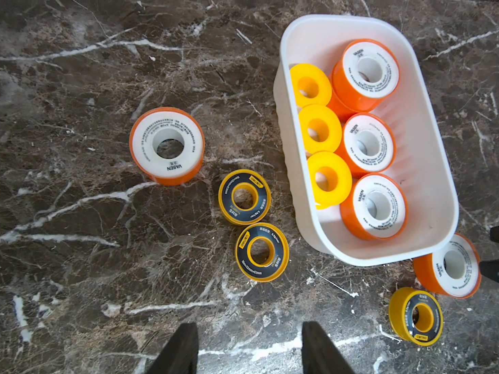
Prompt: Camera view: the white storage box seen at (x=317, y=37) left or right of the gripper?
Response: right

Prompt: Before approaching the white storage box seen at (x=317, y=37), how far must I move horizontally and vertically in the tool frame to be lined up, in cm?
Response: right: 7.9 cm and up: 12.9 cm

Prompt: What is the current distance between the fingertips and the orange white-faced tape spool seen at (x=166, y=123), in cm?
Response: approx. 20.4 cm

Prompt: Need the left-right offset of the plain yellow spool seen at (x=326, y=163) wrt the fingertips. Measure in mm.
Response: right: 87 mm

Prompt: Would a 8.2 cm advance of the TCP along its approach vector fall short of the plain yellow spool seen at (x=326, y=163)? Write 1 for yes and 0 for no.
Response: 1

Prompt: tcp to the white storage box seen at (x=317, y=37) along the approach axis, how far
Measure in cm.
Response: approx. 25.1 cm

